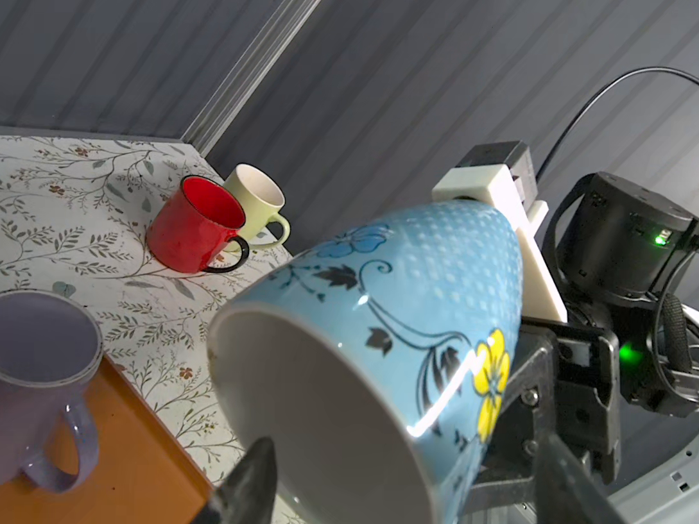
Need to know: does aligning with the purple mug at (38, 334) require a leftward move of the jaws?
yes
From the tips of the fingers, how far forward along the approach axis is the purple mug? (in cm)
15.5
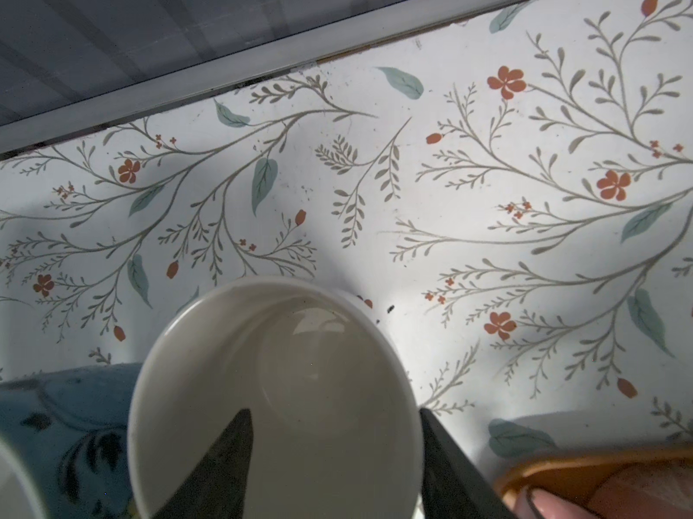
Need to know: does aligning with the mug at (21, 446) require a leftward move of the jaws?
yes
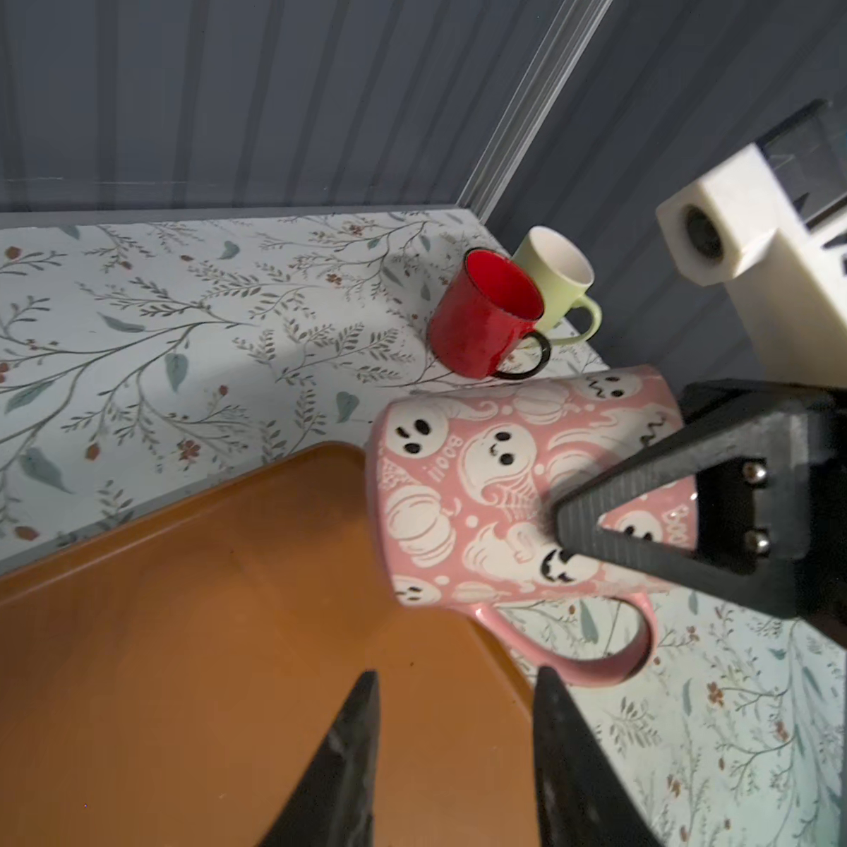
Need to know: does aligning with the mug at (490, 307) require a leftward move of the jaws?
no
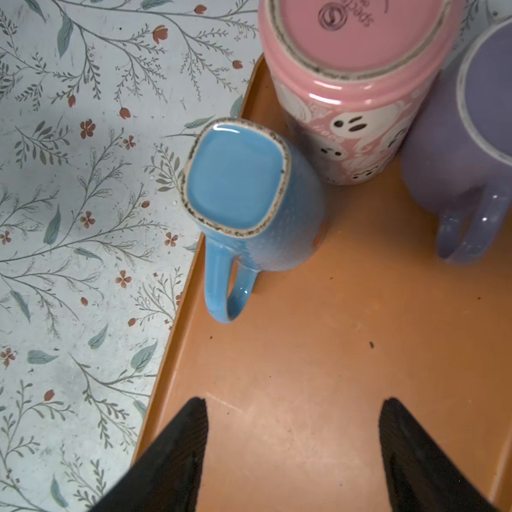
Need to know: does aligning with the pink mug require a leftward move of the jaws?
no
